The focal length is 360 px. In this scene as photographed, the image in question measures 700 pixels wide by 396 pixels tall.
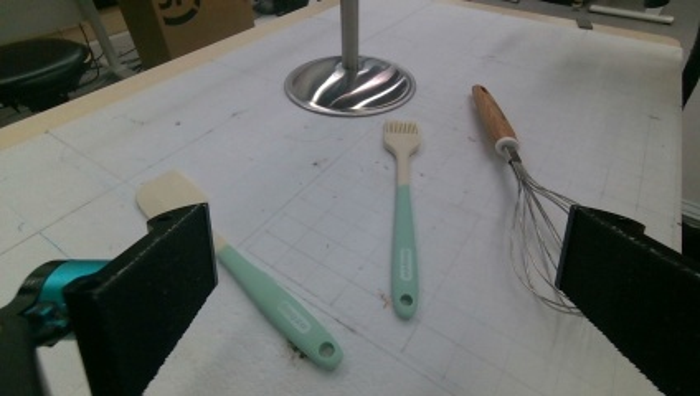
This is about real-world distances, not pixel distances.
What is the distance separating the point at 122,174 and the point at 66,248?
7.8 cm

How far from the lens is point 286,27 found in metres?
0.545

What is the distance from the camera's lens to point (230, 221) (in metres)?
0.257

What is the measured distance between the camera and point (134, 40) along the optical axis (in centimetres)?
163.2

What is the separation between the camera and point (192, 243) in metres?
0.078

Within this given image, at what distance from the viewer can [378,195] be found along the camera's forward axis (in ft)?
0.907

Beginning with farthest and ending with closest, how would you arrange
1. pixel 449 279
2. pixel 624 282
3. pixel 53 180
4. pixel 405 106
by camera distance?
pixel 405 106 → pixel 53 180 → pixel 449 279 → pixel 624 282

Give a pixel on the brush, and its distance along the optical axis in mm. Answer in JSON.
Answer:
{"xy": [403, 218], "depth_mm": 253}

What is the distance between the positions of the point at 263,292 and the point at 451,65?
1.216ft

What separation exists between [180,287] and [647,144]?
40.5 cm

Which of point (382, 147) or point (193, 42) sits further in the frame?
point (193, 42)

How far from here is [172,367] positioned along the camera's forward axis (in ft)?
0.604

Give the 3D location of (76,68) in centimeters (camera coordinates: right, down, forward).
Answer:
(-74.1, -35.1, 96.3)

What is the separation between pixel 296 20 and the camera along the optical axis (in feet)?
1.852

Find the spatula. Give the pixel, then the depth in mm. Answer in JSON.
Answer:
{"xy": [240, 273], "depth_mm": 221}

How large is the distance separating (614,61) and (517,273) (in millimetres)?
397

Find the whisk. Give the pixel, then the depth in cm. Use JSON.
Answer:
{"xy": [520, 190], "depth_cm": 27.9}

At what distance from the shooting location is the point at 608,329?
79 millimetres

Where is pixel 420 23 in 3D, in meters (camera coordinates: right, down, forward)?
(0.108, -0.271, 0.554)

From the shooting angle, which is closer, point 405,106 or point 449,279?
point 449,279
